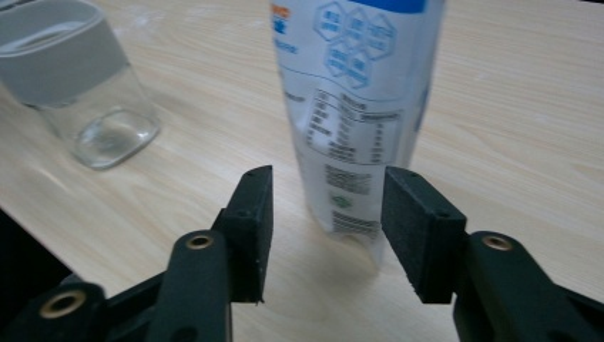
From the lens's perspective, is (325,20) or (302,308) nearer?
(325,20)

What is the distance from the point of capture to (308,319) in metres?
0.172

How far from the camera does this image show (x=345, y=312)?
0.173 m

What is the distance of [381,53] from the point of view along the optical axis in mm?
101

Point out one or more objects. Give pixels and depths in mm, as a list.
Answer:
- jar (79,91): 207 mm
- pouch (355,107): 113 mm

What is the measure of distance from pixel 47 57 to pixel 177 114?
0.117 meters

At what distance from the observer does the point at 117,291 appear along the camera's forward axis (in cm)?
18.8

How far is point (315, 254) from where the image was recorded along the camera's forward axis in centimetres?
19.8

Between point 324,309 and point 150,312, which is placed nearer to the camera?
point 150,312

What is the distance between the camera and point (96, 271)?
19.7 centimetres

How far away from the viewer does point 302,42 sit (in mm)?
115

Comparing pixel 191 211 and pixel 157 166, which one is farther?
pixel 157 166

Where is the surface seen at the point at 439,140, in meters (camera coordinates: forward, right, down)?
(0.259, 0.116, -0.026)

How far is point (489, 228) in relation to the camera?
204 millimetres

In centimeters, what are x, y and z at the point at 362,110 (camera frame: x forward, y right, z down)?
(11.2, 2.2, -2.2)

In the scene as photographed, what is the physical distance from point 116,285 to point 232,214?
162 millimetres

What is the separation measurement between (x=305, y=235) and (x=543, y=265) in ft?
0.481

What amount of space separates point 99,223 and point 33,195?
69mm
